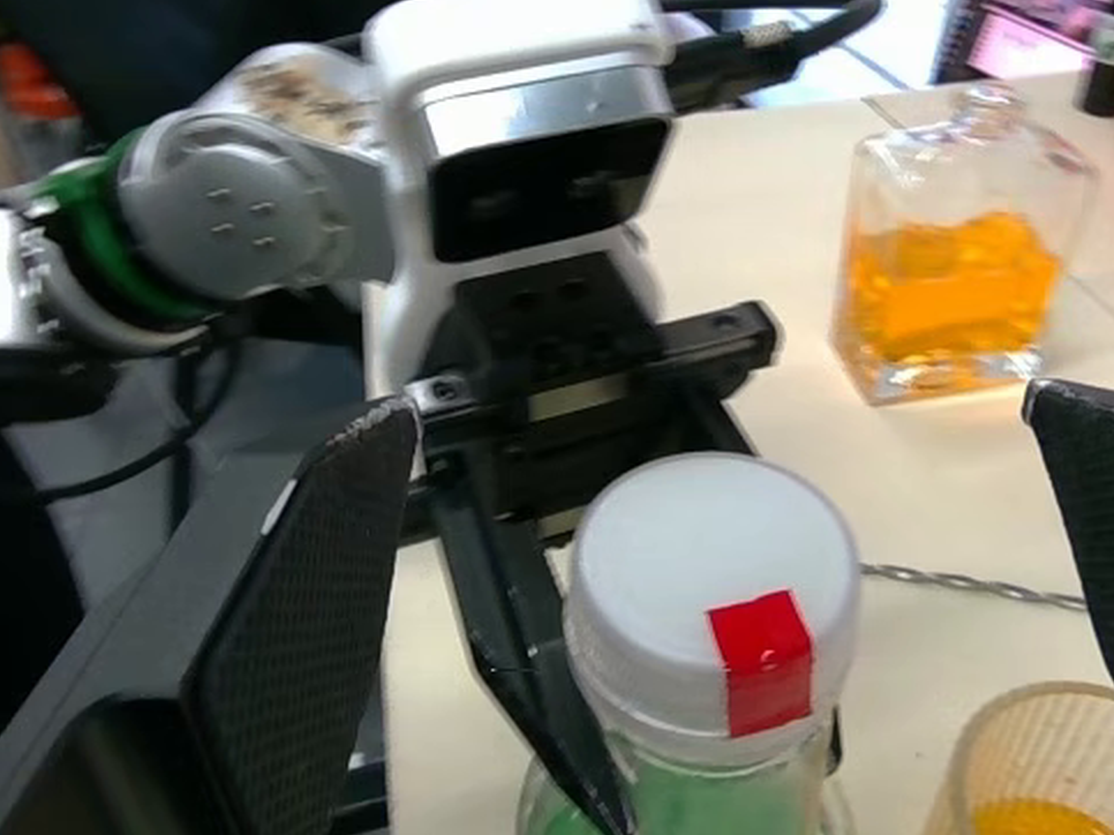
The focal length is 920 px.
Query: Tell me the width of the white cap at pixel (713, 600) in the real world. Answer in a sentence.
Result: The white cap at pixel (713, 600) is approximately 3.3cm in width.
